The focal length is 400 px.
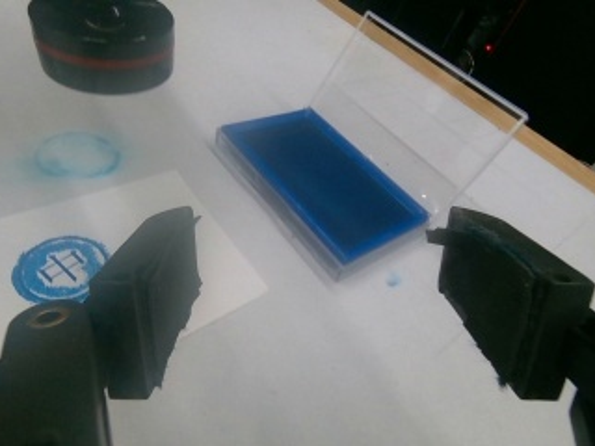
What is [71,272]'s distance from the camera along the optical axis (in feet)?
0.635

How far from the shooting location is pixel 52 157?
0.241m

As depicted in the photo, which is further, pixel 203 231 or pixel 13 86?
pixel 13 86

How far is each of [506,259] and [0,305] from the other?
0.198 m

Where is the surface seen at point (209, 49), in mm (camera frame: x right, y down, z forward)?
(-85, -168, 386)

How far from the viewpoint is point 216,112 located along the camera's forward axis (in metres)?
0.317

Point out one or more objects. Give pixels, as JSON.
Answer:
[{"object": "faint blue ring", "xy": [75, 155]}]

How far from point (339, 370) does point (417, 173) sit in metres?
0.191

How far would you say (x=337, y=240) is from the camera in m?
0.235

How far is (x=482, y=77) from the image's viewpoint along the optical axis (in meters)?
1.747

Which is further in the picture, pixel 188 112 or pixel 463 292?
pixel 188 112

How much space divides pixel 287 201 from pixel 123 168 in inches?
4.14

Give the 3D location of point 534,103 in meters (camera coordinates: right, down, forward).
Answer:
(0.930, -0.471, 1.600)

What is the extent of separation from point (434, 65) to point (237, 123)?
14.0 cm

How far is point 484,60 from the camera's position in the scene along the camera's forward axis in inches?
67.87

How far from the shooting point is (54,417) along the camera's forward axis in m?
0.048

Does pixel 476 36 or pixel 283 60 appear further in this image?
pixel 476 36

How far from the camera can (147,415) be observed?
0.161m
